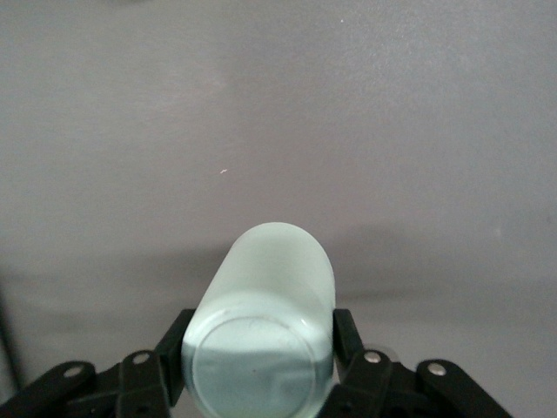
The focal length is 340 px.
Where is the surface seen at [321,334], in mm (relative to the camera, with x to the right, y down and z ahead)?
(15, 45, 121)

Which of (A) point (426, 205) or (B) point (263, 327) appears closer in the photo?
(B) point (263, 327)

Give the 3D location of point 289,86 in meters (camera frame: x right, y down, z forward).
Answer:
(0.007, -0.100, 0.272)

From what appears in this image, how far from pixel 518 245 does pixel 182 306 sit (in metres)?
0.296

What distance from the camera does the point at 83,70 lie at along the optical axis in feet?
0.961

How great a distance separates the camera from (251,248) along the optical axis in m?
0.188

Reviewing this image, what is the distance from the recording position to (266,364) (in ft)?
0.394

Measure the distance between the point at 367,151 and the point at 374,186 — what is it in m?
0.029

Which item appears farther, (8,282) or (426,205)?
(8,282)

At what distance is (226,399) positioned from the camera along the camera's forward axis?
124mm

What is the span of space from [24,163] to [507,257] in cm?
43.7

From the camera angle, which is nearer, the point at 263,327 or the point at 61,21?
the point at 263,327

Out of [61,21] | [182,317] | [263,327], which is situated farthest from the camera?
[61,21]

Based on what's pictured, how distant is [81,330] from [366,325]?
0.927 feet

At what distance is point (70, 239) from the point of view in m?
0.323

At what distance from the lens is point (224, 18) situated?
27.0 centimetres

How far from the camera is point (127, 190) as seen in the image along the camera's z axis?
306 mm

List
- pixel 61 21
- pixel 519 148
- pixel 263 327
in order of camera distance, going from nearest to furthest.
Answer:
pixel 263 327, pixel 519 148, pixel 61 21

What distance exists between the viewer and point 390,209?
0.912 ft

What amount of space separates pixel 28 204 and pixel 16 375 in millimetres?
190

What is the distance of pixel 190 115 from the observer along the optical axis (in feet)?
0.941

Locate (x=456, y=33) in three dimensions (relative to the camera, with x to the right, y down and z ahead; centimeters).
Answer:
(13.1, -13.2, 24.9)

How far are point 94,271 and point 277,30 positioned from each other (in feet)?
0.904
